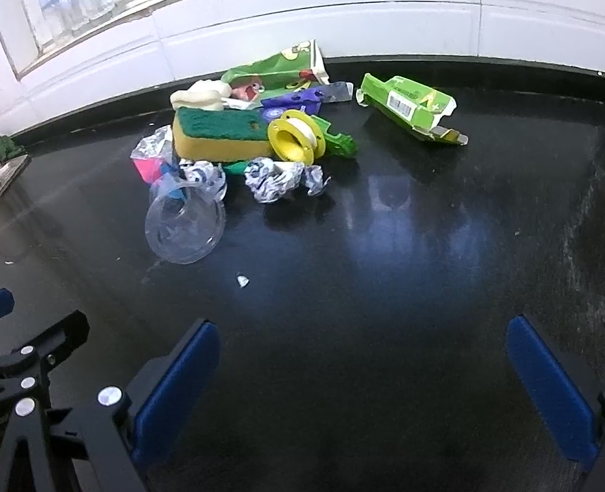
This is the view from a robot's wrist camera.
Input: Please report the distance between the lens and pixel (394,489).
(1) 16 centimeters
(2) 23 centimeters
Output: 1
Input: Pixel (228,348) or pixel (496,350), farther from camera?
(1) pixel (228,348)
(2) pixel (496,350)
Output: 1
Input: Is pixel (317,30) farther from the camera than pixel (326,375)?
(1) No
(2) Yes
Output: 2
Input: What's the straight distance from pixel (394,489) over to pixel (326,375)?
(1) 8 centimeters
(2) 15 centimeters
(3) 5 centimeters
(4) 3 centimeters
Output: 1
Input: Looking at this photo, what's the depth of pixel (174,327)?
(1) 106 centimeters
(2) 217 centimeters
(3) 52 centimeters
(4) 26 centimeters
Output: 4
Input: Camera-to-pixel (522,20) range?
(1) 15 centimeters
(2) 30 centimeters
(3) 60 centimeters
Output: 2
